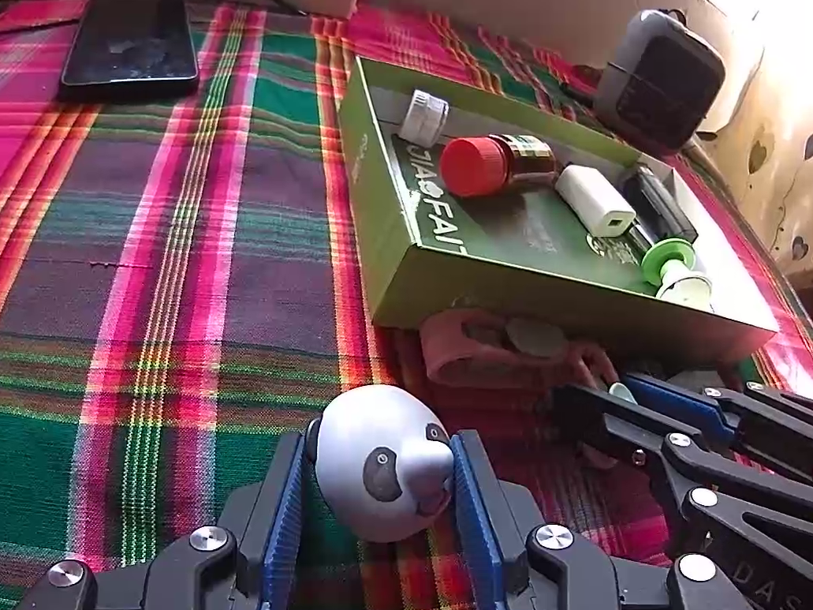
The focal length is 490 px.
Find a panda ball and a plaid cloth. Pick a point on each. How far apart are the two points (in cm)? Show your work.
Panda ball: pixel (385, 463), depth ≈ 10.8 cm
Plaid cloth: pixel (61, 297), depth ≈ 13.1 cm
Gap across the image ≈ 10.9 cm
Depth gap = 13.1 - 10.8 = 2.3 cm
Total distance = √(gap across the image² + depth gap²) = √(10.9² + 2.3²) = 11.1 cm
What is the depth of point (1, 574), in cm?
8.1
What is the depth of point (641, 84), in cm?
36.1
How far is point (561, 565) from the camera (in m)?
0.070
